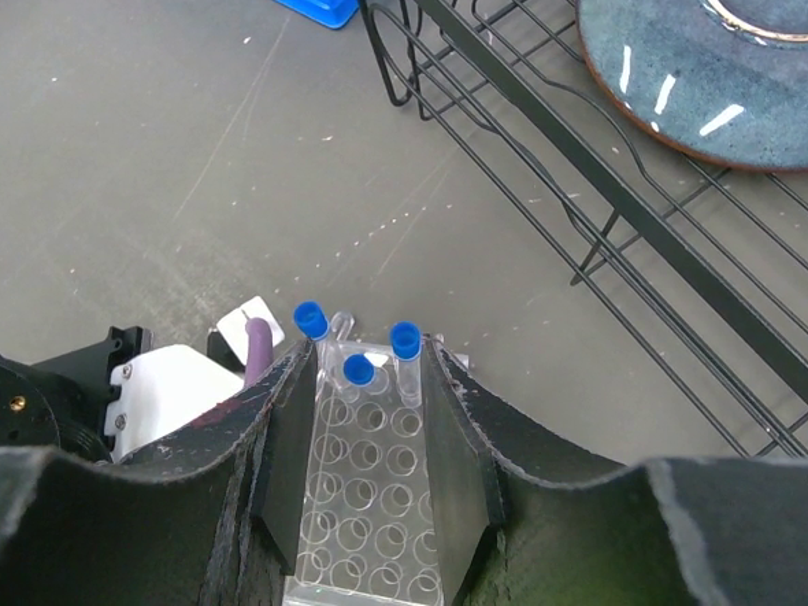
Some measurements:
(1) Suppose the photo fades out column by column, beginning on the right. Is the plate @ <700, 37> gone before the middle of the picture?
Solution: yes
(2) In photo terms, if a rope tied to the rack @ <725, 346> is pulled rightwards, does the rack @ <725, 346> move away from the centre or toward the centre?
Solution: away from the centre
